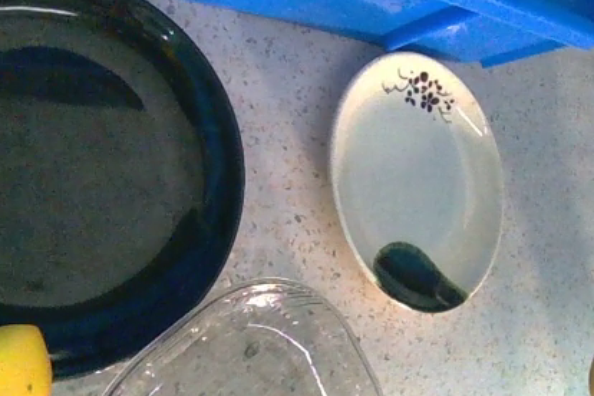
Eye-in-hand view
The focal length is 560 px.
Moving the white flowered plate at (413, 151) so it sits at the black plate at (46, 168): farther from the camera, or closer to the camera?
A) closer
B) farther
A

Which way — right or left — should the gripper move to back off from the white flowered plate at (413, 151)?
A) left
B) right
A

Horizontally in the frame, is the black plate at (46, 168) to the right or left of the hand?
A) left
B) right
A

